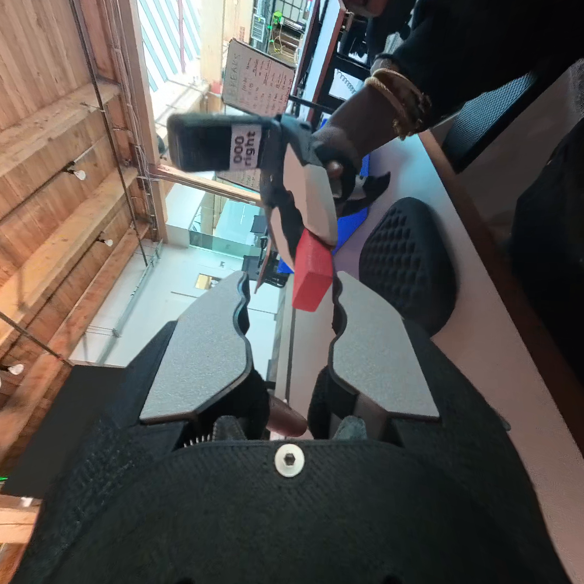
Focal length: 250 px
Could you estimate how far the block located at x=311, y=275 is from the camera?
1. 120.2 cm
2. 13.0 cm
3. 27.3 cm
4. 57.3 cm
2
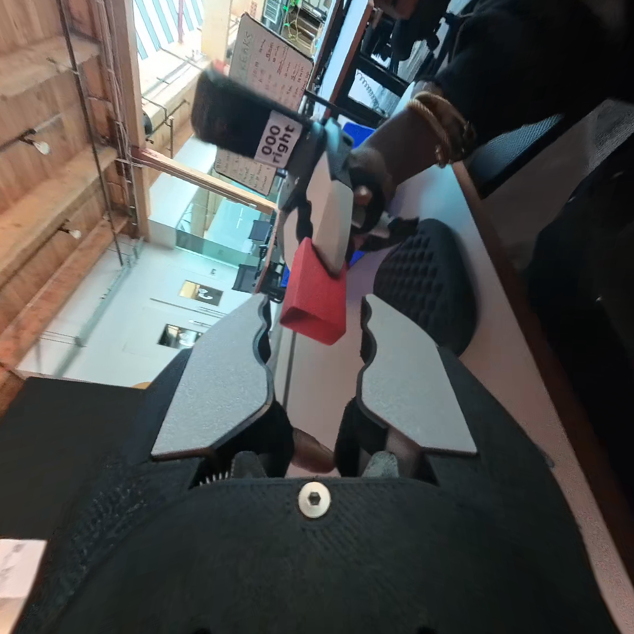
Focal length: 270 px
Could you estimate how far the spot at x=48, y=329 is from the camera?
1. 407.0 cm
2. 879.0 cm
1
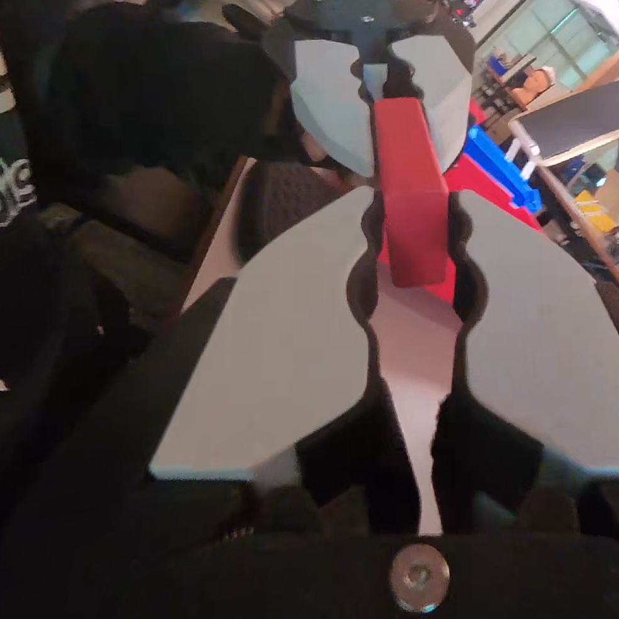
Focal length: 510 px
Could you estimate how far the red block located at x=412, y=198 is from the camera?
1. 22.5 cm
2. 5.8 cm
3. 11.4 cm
3
